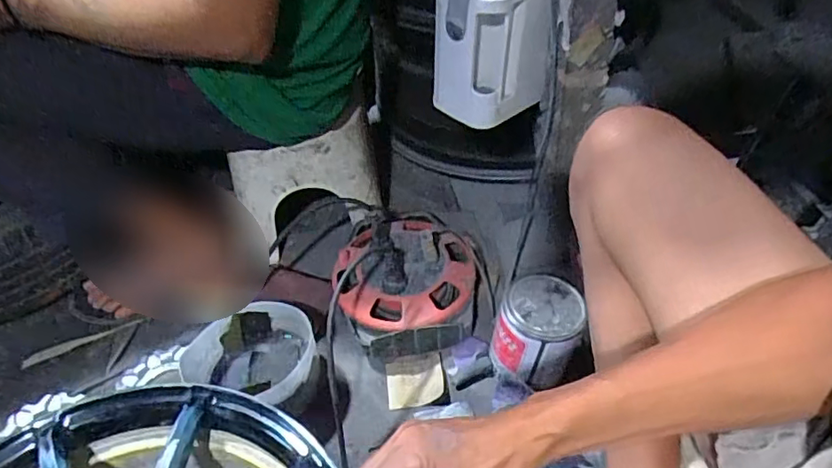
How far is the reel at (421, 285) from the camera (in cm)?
82.3
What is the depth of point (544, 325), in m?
0.69
